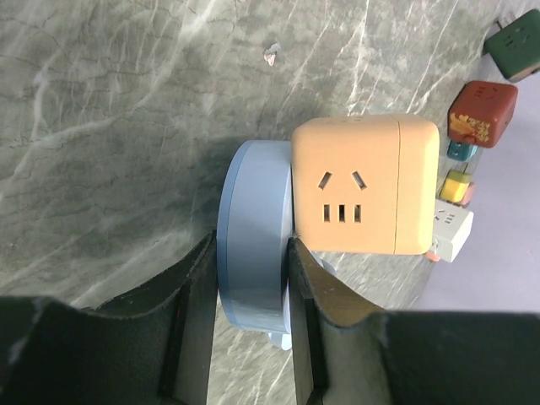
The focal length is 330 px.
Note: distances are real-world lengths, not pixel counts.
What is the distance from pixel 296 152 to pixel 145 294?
0.083 m

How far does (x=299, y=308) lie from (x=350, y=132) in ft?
0.246

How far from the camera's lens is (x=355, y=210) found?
0.457 feet

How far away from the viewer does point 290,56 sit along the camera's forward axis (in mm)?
192

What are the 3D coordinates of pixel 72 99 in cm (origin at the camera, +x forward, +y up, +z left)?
(12.3, 4.0, 7.4)

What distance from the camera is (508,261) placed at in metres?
0.625

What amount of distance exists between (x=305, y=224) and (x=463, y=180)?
45.8cm

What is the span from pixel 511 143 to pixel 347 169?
0.636 m

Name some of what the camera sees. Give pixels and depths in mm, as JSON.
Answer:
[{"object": "plug", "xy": [253, 236], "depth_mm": 132}, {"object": "orange cube socket", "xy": [364, 186], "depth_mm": 135}]

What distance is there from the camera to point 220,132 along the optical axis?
0.581 ft

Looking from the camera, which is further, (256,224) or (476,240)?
(476,240)

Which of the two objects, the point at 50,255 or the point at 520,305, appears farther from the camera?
the point at 520,305

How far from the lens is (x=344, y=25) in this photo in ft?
0.706

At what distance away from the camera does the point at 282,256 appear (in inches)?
5.23

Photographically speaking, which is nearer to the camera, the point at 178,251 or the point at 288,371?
the point at 178,251

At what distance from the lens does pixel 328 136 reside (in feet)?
0.440

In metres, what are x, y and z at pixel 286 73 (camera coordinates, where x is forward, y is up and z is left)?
(0.195, 0.078, -0.010)

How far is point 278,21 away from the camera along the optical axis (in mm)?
177
